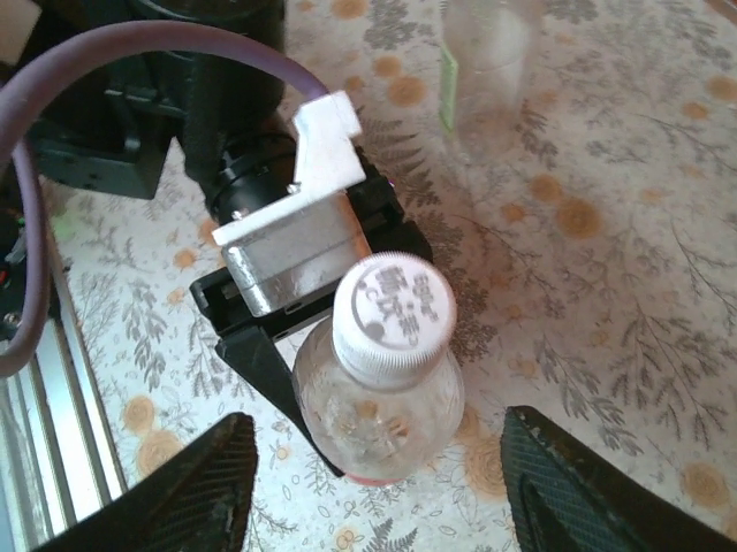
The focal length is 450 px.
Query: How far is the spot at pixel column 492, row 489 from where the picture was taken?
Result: 0.325 m
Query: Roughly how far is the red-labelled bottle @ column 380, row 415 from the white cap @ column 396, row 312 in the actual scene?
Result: 0.046 m
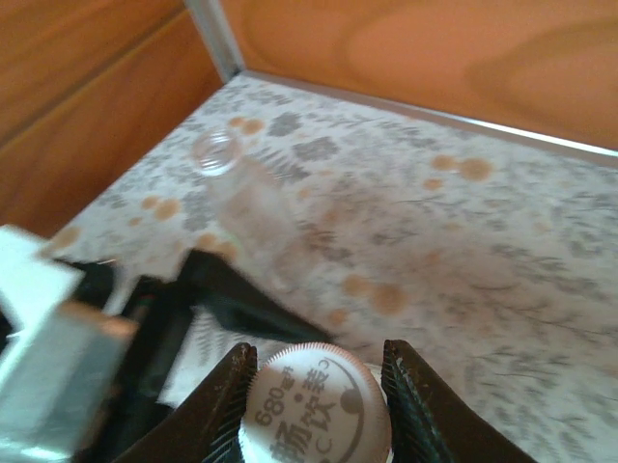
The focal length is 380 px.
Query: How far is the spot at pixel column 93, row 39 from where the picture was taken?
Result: 0.595 m
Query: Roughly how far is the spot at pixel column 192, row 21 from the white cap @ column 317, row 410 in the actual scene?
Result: 0.805 m
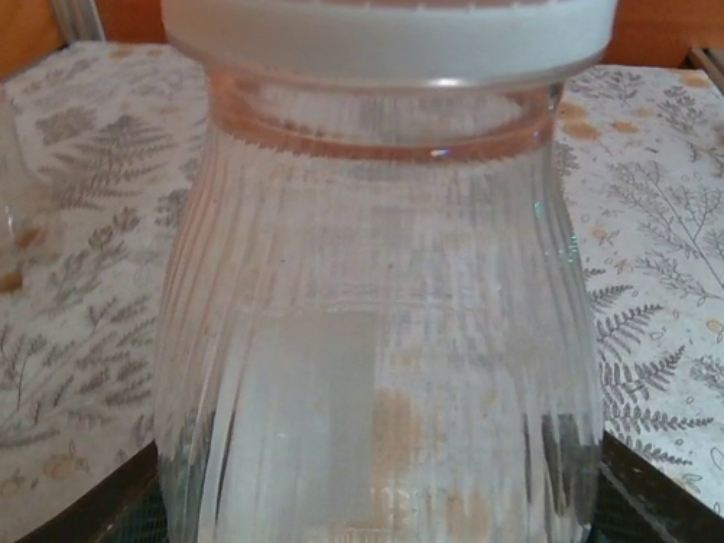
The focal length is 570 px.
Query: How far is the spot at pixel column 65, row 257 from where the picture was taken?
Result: 0.347 m
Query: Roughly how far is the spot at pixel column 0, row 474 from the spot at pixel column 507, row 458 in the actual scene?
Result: 0.247 m
